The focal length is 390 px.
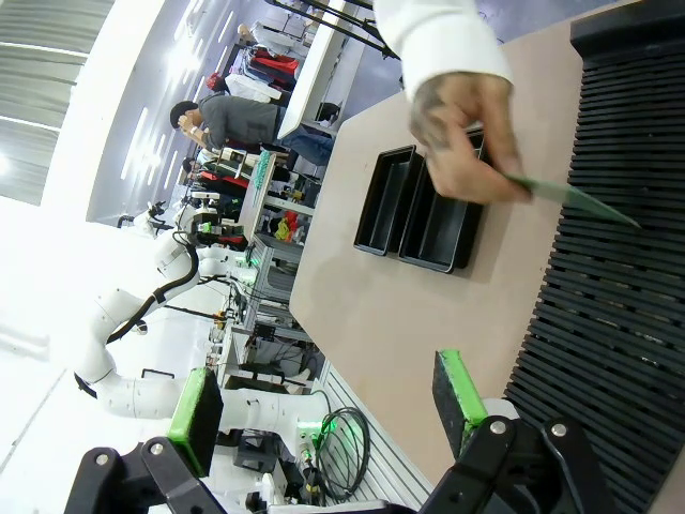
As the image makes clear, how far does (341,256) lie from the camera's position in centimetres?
85.3

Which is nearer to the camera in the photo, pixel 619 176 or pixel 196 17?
pixel 619 176

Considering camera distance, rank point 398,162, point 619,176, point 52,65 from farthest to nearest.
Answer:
point 52,65
point 398,162
point 619,176

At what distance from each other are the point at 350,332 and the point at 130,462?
64.4 cm

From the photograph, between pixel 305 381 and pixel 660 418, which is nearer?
pixel 660 418

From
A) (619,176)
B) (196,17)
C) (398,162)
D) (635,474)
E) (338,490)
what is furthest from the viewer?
(196,17)

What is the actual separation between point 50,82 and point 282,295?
3.522m

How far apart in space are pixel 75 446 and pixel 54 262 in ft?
6.962

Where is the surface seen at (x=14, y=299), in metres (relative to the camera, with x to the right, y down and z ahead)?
(-3.906, 0.407, 3.371)

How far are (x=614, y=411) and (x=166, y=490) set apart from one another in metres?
0.287

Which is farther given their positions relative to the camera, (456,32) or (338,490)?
(338,490)

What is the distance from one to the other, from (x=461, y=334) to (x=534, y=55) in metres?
0.371

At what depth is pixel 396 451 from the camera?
0.728m

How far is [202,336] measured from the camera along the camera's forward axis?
2740 millimetres

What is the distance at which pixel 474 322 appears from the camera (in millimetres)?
424

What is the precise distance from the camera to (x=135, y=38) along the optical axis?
3.209m

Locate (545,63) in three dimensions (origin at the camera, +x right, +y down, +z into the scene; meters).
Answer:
(0.248, -0.249, 0.389)

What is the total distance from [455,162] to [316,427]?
90.5cm

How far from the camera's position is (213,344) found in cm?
268.0

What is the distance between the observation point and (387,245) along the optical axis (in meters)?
0.614

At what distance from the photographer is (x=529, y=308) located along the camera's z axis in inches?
13.92

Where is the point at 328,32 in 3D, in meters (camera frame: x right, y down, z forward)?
(-0.092, -1.275, 1.867)

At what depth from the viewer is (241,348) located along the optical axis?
119.56 inches
